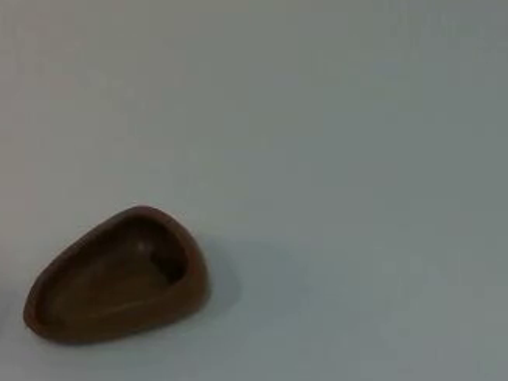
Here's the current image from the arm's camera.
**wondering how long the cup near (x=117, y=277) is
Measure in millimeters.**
95 mm

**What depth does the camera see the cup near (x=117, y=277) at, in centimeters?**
51.5 cm

